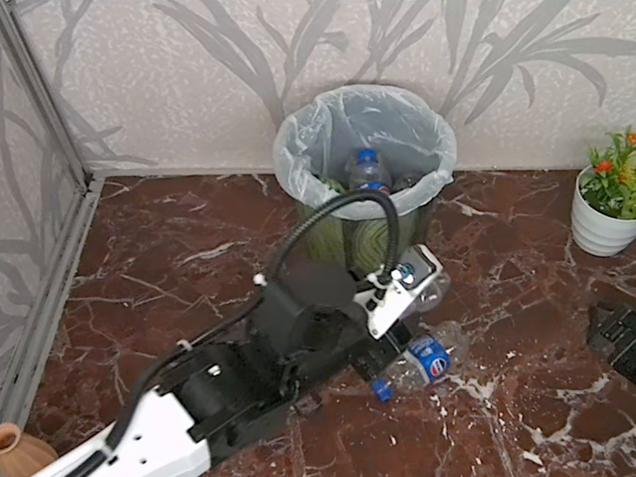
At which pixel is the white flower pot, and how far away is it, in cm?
(600, 233), 105.3 cm
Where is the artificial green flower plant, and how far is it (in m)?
(621, 177), 1.009 m
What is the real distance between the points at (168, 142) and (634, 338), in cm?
86.8
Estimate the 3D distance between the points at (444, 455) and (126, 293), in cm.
56.3
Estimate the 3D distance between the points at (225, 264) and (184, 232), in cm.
10.7
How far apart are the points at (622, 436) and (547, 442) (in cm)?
10.4
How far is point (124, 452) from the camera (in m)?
0.47
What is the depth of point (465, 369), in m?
0.98
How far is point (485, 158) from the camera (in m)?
1.25
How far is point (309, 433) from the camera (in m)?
0.92
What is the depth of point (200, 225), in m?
1.16
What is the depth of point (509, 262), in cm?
110.2
